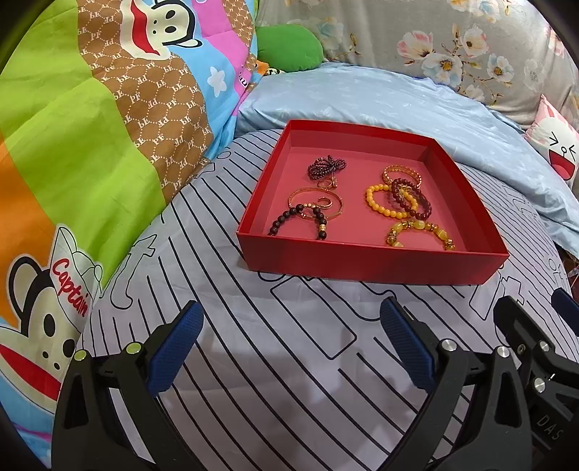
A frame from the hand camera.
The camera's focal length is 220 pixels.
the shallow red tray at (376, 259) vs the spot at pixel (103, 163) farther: The spot at pixel (103, 163).
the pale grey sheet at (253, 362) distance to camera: 0.140 meters.
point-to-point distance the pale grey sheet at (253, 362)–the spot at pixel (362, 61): 1.199 meters.
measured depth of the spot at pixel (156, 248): 0.209 meters.
